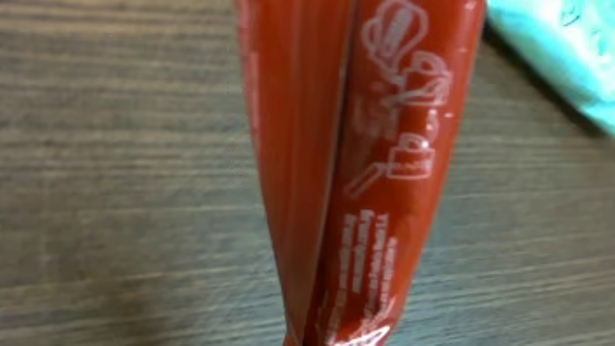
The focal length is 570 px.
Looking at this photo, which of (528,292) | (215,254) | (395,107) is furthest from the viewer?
(528,292)

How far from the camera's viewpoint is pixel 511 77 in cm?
18.5

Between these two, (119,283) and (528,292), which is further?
(528,292)

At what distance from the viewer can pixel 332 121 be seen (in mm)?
62

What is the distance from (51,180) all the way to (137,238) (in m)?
0.021

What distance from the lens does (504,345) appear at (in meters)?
0.179

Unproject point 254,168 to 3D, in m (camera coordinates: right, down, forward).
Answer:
(-0.013, -0.001, 0.139)

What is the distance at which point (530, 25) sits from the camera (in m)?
0.156

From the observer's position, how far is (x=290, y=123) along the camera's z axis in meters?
0.064

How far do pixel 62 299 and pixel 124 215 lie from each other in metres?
0.021

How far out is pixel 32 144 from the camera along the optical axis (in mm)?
116

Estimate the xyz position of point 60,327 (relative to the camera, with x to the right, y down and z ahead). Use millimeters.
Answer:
(-50, 31, 117)

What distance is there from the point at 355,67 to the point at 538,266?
15.5 centimetres

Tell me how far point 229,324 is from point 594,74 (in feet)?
0.418

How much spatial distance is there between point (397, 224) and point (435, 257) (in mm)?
106

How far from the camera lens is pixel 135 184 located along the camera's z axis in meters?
0.126

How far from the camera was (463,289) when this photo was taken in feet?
0.563

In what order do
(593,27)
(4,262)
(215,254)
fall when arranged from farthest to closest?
(593,27), (215,254), (4,262)

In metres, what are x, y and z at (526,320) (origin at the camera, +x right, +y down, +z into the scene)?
(0.073, 0.049, 0.185)

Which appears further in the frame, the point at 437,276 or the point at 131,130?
the point at 437,276

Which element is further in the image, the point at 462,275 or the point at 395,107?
the point at 462,275

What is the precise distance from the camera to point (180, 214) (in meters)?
0.130

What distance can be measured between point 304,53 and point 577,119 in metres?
0.172
